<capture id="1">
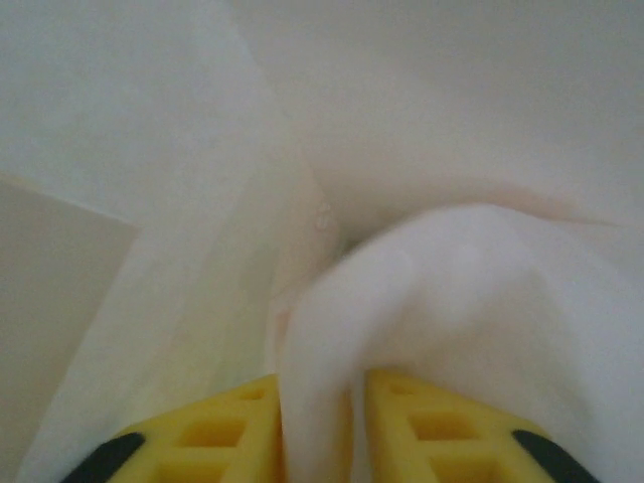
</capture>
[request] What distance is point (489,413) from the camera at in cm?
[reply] 6.9
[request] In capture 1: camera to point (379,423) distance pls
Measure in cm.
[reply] 7.1
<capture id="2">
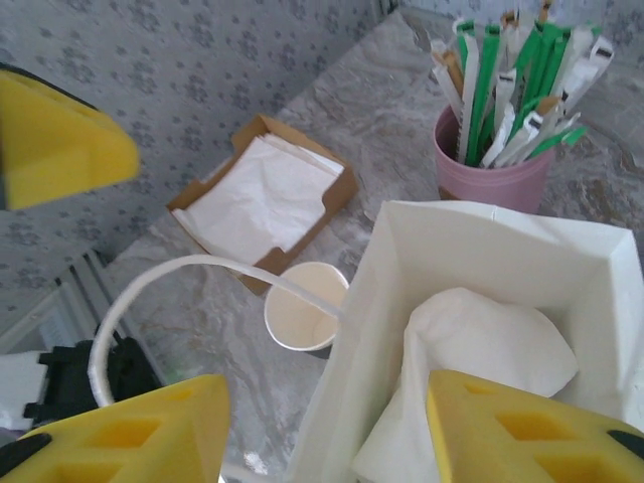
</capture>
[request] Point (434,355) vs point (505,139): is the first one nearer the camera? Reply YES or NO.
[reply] YES
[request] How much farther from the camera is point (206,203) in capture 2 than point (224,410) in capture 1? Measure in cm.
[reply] 53.4
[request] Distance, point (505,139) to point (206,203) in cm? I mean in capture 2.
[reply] 44.7
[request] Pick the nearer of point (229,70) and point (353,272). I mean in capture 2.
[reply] point (353,272)
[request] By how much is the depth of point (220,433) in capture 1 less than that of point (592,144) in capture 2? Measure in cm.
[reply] 41.1
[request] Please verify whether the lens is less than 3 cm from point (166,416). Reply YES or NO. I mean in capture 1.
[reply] NO
